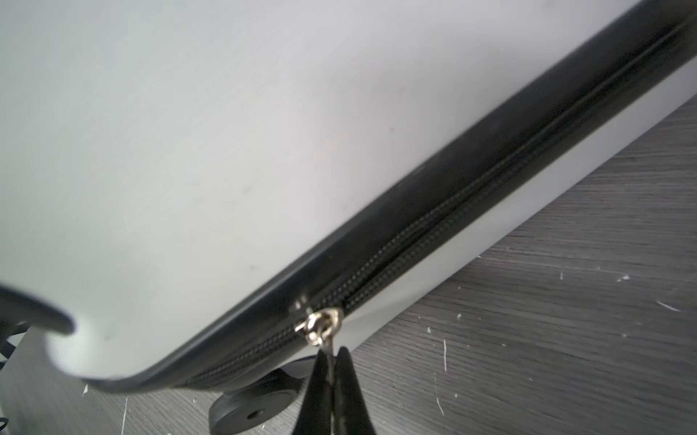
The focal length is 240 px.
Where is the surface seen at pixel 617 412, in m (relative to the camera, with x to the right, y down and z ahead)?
(0.132, 0.084, 0.114)

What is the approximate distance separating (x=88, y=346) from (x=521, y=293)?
19.6cm

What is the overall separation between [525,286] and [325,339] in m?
0.140

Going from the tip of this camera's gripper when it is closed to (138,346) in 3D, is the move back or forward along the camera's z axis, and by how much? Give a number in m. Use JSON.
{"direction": "back", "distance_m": 0.033}

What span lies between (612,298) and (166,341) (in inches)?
8.03

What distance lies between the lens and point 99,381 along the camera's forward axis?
6.5cm

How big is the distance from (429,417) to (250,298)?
0.144 m

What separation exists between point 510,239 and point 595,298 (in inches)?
1.90

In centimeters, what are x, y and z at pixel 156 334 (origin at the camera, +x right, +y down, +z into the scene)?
(-4.5, 2.7, 6.1)

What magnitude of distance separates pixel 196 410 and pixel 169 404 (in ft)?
0.135

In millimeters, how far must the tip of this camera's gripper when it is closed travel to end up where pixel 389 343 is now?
91

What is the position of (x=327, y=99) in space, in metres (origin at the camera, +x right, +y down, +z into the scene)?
(-0.001, -0.022, 0.047)

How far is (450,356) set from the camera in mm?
151

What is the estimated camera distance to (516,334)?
142mm

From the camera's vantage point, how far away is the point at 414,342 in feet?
0.537

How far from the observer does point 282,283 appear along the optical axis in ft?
0.204

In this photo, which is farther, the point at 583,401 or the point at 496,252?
the point at 496,252

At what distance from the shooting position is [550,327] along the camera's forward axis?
0.136 metres

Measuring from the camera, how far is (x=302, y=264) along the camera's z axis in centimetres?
6.1

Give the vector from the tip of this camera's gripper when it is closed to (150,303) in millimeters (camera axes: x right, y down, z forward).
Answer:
(-42, -32, -37)

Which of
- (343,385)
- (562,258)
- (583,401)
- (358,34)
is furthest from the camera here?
(562,258)

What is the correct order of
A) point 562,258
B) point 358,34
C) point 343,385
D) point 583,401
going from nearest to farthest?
point 358,34
point 343,385
point 583,401
point 562,258

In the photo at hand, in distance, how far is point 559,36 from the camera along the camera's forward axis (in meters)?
0.054

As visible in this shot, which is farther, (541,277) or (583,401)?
(541,277)

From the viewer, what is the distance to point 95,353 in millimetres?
60

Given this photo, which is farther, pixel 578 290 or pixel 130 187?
pixel 578 290

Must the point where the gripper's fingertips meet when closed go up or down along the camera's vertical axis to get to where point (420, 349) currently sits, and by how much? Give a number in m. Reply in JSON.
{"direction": "down", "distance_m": 0.030}
